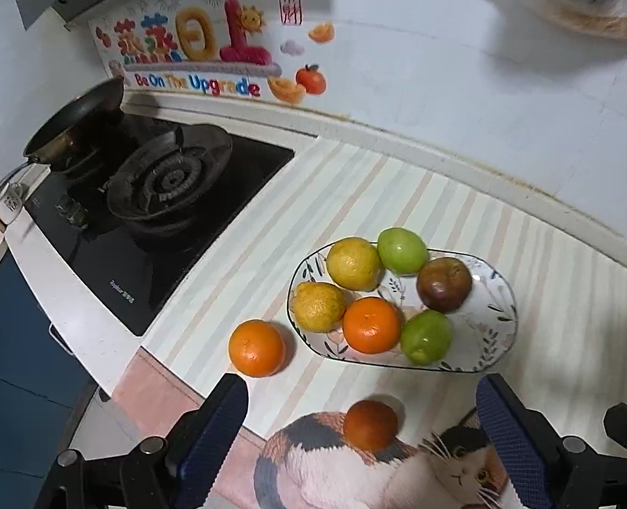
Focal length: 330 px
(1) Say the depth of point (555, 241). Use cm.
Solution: Around 42.5 cm.
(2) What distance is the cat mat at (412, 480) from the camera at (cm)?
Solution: Around 27.9 cm.
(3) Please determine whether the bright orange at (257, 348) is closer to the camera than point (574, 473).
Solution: No.
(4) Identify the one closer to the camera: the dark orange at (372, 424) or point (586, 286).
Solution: The dark orange at (372, 424).
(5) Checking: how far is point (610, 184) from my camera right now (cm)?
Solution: Around 33.0 cm.
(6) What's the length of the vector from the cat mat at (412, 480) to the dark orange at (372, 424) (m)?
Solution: Around 0.090 m.
